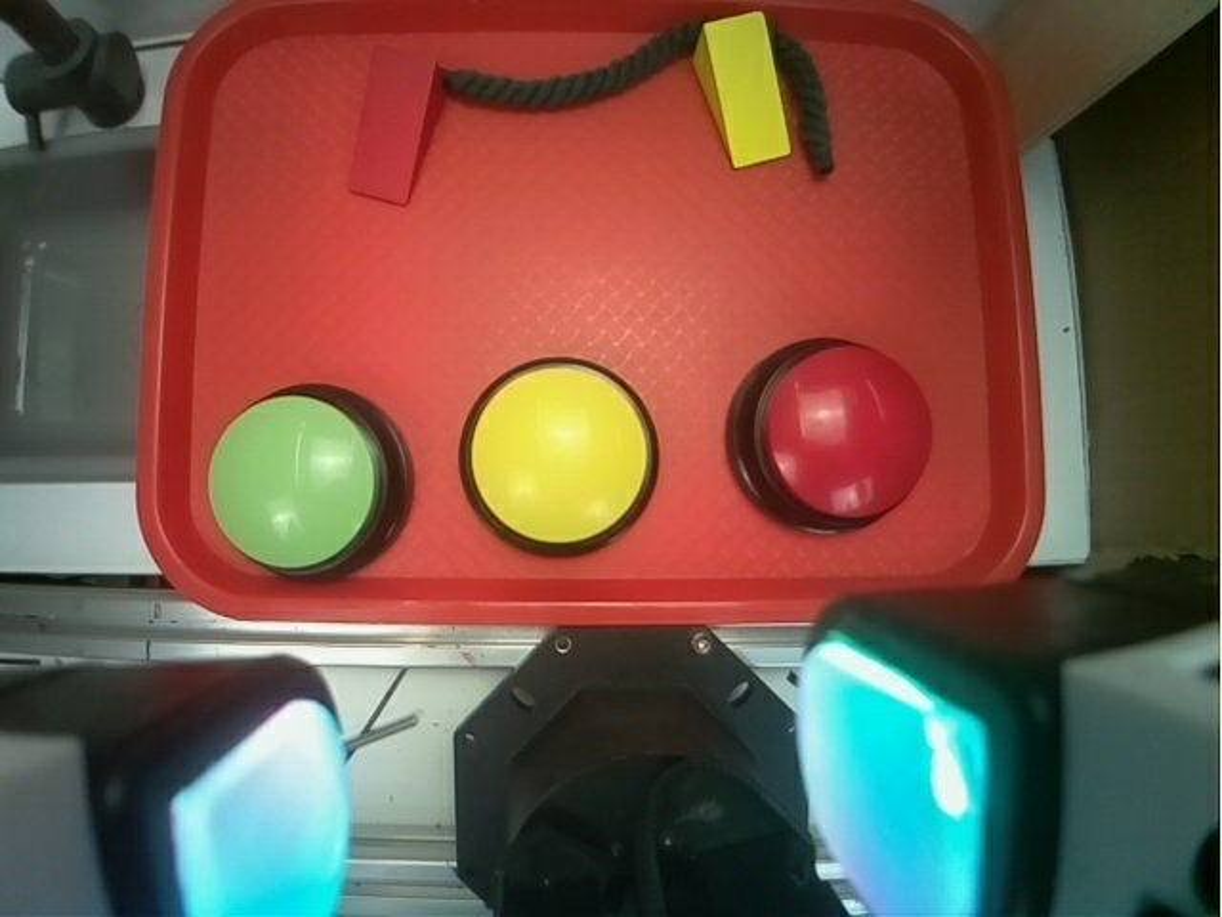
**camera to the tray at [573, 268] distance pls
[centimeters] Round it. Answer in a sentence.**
The camera sees the tray at [573, 268] at a depth of 29 cm.

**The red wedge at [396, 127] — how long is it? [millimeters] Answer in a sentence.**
Along its longest axis, the red wedge at [396, 127] measures 64 mm.

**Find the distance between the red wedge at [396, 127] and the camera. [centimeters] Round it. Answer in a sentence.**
In this image, the depth of the red wedge at [396, 127] is roughly 28 cm.

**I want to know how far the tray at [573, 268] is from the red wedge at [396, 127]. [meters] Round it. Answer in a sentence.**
The real-world distance between the tray at [573, 268] and the red wedge at [396, 127] is approximately 0.10 m.

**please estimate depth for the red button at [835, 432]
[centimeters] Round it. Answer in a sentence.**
The red button at [835, 432] is at a depth of 25 cm.

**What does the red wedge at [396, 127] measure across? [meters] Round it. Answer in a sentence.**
In reality, the red wedge at [396, 127] is 0.03 m wide.

